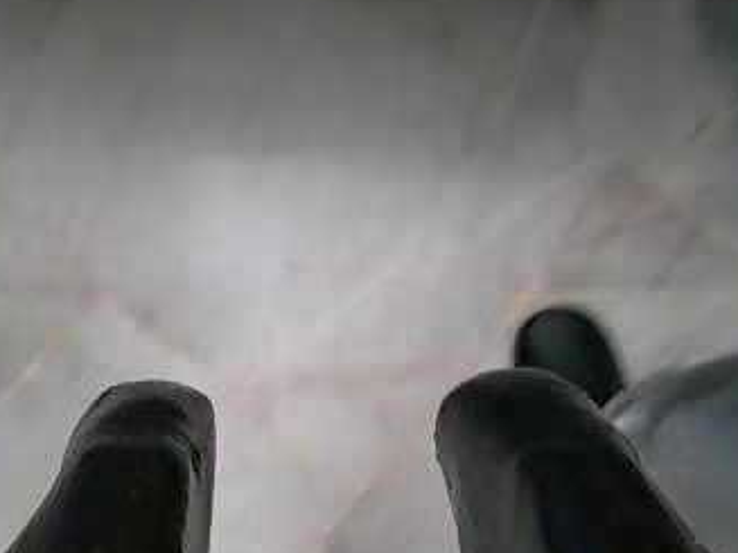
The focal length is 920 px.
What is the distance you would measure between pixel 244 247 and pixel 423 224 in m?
0.129

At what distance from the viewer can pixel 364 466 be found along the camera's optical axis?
0.649m

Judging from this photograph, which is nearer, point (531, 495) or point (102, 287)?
point (531, 495)

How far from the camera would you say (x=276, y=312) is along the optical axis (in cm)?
66.4

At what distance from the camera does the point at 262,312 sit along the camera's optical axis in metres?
0.665

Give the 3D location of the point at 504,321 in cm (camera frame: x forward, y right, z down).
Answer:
(64.5, 9.2, 3.2)

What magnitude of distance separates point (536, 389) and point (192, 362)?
0.595 meters

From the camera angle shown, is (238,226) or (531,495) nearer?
(531,495)

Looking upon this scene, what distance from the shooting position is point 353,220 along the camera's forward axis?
2.173ft

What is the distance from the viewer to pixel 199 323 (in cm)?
66.9

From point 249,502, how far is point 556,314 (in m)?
0.254

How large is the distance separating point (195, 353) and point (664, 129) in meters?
0.358

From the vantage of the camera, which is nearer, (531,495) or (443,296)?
(531,495)

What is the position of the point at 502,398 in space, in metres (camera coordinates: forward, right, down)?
(0.093, 0.013, 0.012)

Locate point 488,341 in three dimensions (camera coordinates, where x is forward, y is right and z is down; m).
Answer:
(0.645, 0.081, 0.046)

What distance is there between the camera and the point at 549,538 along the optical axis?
6.8 centimetres

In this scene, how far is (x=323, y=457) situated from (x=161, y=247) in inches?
7.75

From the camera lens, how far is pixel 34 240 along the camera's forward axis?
27.26 inches

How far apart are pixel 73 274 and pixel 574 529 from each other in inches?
26.11

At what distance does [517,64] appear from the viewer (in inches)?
25.88

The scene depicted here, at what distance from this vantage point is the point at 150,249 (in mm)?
679
